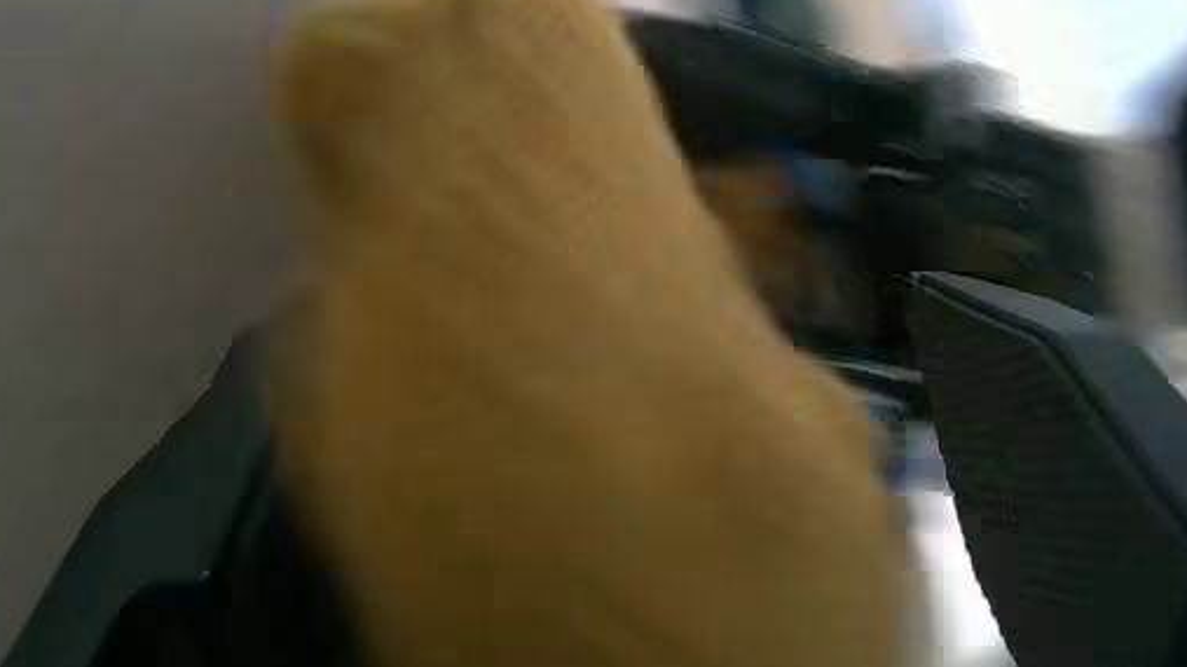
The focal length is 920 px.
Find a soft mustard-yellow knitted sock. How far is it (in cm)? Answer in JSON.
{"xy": [598, 513], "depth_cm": 6.3}
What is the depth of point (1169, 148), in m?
0.156
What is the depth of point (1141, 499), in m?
0.062
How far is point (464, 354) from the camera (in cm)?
6.6
